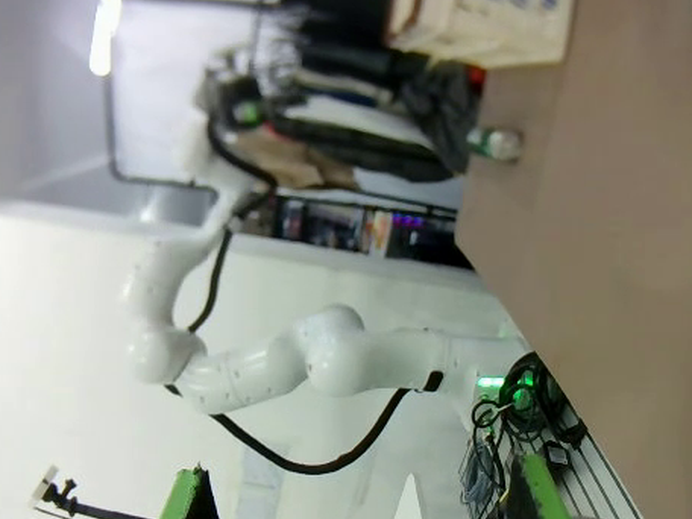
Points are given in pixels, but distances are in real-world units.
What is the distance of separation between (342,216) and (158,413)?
38.94 inches

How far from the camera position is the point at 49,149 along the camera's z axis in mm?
2038

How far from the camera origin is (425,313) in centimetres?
166.6

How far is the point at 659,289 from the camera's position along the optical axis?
1.336 ft

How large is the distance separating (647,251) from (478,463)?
0.623m

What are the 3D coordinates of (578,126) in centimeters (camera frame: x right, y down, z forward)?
(26.9, -15.7, 60.3)

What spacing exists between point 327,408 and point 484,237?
95.5 cm

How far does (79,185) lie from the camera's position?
6.835 feet

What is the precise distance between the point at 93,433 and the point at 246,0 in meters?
1.666

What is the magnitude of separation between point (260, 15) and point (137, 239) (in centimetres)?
78.5

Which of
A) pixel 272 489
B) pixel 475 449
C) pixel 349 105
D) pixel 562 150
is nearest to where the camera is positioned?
pixel 562 150

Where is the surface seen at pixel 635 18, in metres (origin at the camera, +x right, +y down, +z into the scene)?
(0.294, -0.251, 0.487)

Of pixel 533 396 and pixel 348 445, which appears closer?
pixel 533 396

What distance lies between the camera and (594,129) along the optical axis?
1.849 feet

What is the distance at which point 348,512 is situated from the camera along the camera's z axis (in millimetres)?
1747

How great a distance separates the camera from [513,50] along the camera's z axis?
2.269 feet

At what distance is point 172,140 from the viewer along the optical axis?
6.667ft

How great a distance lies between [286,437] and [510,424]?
3.313 feet

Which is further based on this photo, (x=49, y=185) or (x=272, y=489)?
(x=49, y=185)

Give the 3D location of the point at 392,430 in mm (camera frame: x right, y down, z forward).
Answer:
(144, 525, 1675)

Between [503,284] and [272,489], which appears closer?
[503,284]

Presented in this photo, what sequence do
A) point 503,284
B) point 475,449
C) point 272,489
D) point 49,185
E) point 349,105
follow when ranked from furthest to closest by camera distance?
point 49,185 > point 272,489 > point 349,105 > point 475,449 > point 503,284

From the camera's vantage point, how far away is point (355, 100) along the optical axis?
1627 mm
